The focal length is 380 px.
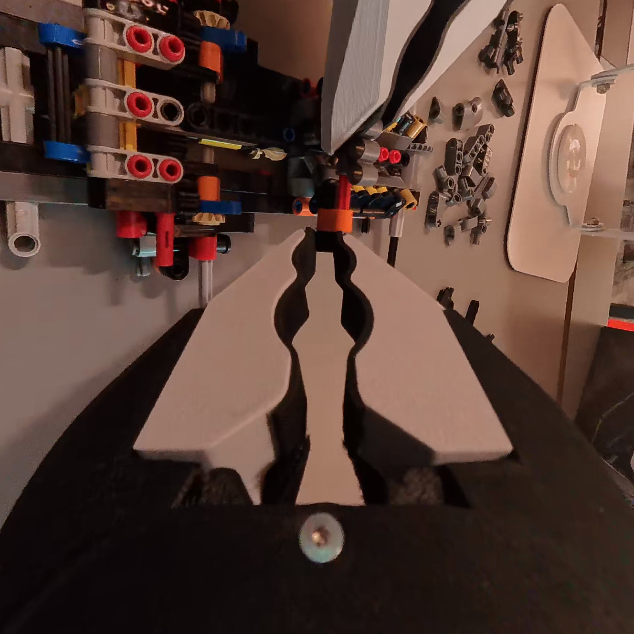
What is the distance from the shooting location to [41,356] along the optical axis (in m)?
0.129

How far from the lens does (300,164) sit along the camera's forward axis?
15.0 centimetres

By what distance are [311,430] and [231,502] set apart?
0.515ft

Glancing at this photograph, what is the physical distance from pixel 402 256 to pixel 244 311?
159mm

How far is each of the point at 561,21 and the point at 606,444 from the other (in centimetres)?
47.3

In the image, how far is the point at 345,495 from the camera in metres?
0.243

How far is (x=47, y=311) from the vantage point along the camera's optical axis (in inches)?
4.97

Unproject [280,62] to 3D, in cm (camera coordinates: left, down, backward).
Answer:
(1.5, -11.0, -15.3)

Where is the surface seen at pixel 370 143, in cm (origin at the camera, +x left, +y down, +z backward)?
(-1.8, -5.8, -12.1)

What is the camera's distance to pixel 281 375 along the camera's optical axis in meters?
0.079

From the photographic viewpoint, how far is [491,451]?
0.218 feet

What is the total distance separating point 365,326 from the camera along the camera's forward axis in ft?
0.308

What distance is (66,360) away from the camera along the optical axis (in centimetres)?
13.3

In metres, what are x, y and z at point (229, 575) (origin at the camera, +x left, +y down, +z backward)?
(0.010, 0.030, -0.050)

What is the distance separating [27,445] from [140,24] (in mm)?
132

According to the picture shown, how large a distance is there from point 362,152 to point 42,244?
0.106 meters

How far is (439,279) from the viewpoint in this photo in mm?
261
